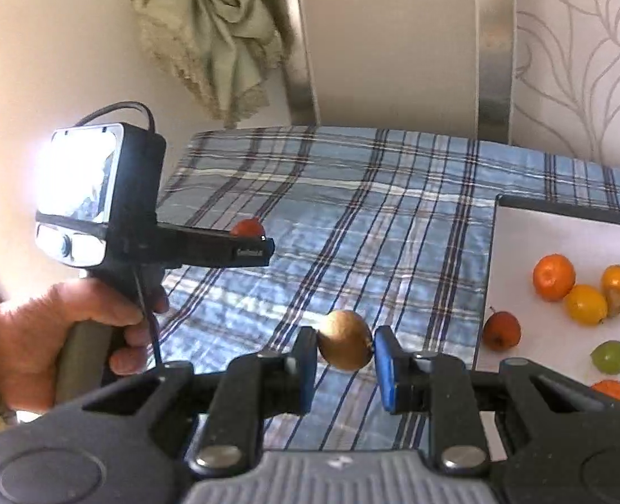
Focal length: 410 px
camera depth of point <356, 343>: 13.1 centimetres
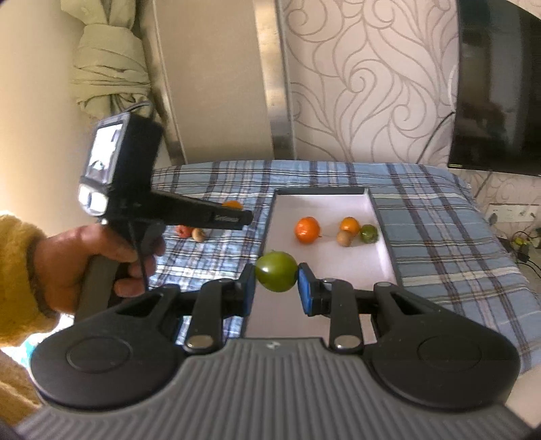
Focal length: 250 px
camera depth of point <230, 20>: 49.6 centimetres
